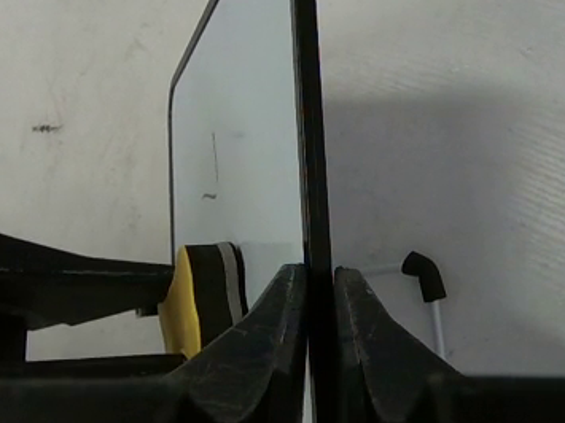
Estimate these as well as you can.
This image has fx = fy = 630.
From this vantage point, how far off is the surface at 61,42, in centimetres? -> 43.5 cm.
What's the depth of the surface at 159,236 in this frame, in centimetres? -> 37.5 cm.
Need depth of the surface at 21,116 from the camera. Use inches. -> 17.6 in.
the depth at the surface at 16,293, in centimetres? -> 20.8 cm.
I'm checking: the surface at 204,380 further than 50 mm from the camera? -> Yep.
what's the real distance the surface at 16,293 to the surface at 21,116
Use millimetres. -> 275 mm.
